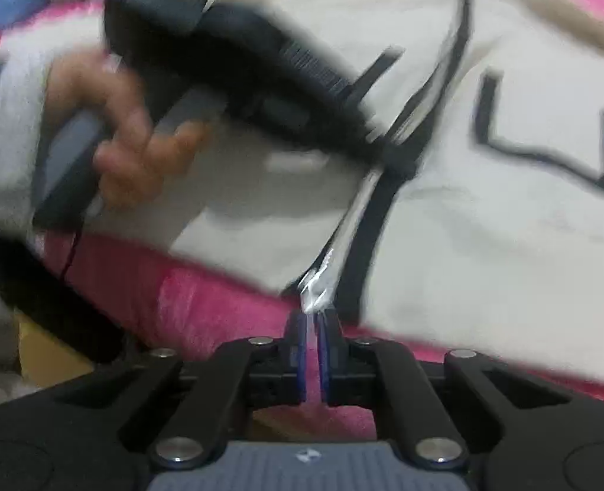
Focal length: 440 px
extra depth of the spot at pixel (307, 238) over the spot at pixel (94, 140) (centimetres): 3.4
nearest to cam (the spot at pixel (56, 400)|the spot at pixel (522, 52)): spot at pixel (56, 400)
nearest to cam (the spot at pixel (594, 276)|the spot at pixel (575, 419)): spot at pixel (575, 419)
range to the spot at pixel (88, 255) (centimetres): 27.8
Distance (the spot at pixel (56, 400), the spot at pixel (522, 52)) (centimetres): 43.4
